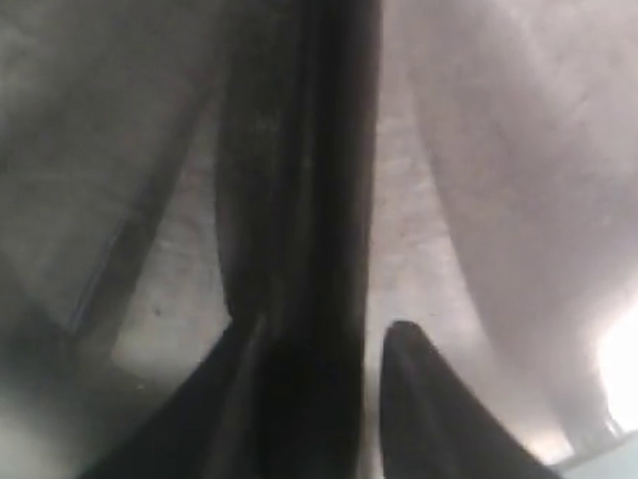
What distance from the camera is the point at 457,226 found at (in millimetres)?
129

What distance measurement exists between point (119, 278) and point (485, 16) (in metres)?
0.08

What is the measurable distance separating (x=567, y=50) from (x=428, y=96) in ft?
0.08

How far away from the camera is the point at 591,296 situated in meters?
0.14

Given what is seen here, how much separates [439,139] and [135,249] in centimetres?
5.6

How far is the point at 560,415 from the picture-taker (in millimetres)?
150

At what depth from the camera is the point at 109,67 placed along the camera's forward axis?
0.11 metres

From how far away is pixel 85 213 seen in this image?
0.12m

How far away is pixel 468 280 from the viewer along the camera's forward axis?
134mm

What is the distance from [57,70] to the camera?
0.11m

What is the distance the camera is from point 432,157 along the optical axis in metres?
0.12

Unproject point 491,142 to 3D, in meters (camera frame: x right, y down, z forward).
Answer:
(0.031, -0.017, 0.124)

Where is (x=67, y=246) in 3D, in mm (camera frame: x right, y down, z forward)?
(-41, 1, 118)

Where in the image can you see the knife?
(325, 190)

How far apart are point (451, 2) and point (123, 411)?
0.299ft
